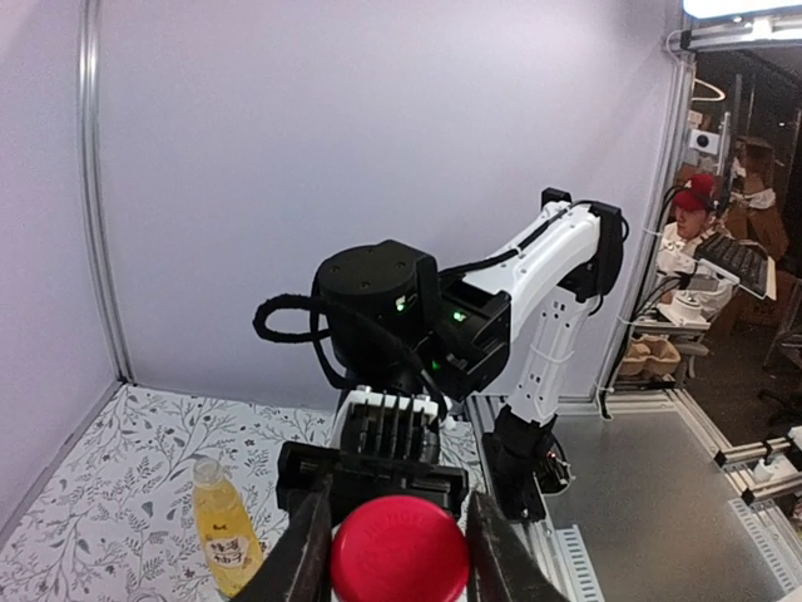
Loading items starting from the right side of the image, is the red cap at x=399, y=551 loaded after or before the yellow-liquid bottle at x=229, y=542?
before

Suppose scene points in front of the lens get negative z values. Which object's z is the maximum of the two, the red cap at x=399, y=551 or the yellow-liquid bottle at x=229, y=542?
the red cap

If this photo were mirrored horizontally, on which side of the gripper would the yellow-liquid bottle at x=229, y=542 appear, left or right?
right

